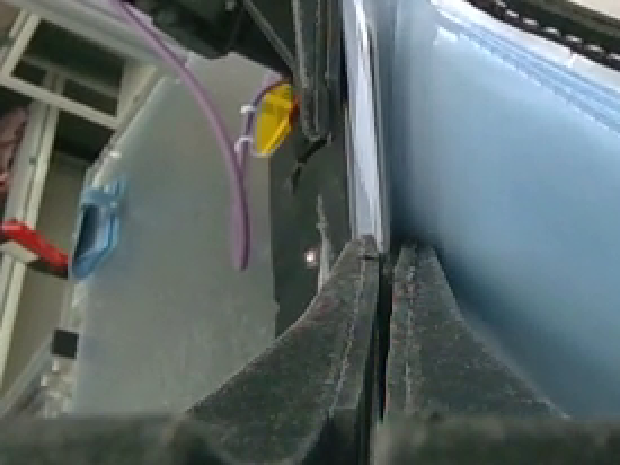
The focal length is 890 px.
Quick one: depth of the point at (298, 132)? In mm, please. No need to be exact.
roughly 638mm
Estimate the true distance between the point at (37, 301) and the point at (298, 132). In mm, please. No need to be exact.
roughly 2021mm
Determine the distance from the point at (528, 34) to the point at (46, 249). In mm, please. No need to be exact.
roughly 1033mm
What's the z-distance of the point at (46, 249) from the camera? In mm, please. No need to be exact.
roughly 1086mm
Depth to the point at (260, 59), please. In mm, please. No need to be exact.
roughly 651mm
